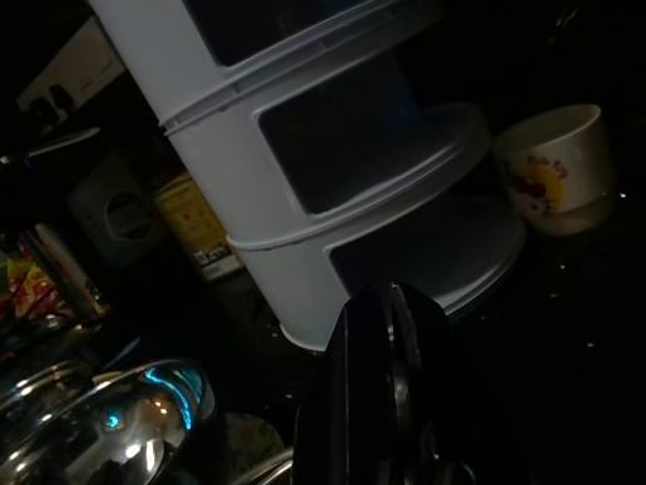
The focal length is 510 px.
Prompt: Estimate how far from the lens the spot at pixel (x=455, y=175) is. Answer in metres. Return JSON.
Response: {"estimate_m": 0.345}

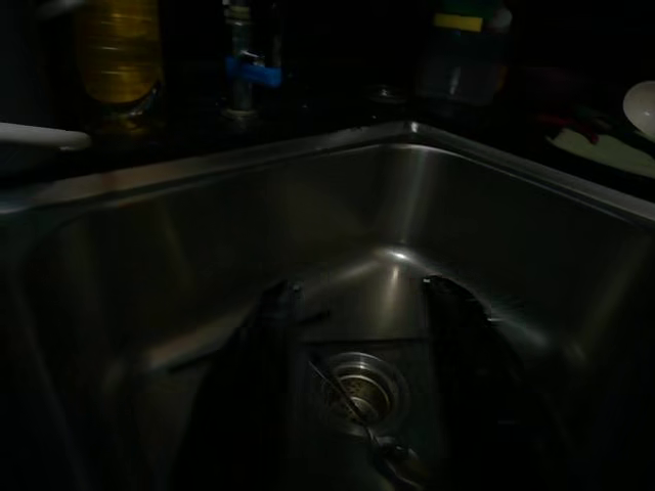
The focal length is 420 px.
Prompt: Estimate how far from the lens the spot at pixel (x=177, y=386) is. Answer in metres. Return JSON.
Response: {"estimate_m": 0.408}

